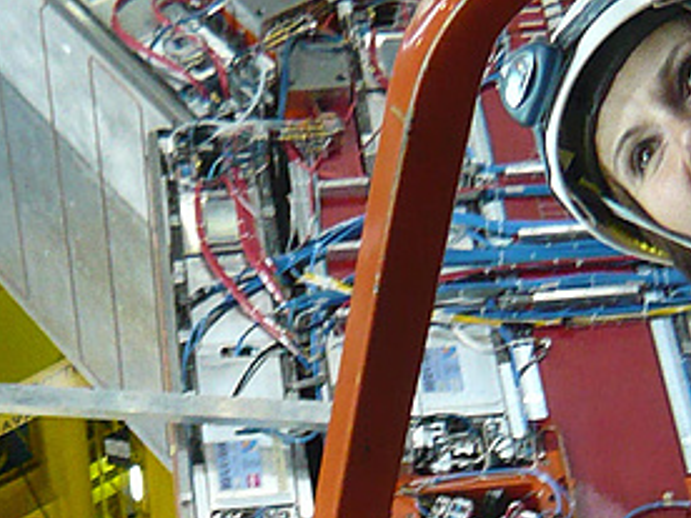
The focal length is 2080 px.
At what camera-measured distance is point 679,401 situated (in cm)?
641

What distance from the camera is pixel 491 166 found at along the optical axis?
701 centimetres

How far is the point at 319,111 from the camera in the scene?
738 centimetres

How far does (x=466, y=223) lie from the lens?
6887 mm

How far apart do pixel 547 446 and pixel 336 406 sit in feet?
10.3

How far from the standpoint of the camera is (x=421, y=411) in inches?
257

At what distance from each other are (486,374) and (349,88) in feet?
4.37

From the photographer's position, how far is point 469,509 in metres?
6.25

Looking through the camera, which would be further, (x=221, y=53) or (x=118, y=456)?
(x=118, y=456)

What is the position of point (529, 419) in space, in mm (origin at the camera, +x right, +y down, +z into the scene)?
(563, 493, 6440)

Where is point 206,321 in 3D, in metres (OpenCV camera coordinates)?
(-0.47, 0.21, 6.97)

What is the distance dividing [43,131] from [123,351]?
2.98ft

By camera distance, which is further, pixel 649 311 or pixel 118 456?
pixel 118 456

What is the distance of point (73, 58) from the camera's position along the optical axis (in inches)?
294

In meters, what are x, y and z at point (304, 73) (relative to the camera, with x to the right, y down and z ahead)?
(-0.15, -0.65, 7.39)

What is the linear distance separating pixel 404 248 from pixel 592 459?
3.26m

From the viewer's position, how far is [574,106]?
14.6 feet

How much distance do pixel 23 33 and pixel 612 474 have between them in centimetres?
288

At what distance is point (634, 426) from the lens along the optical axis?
637 centimetres

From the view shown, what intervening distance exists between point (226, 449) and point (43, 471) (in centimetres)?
925
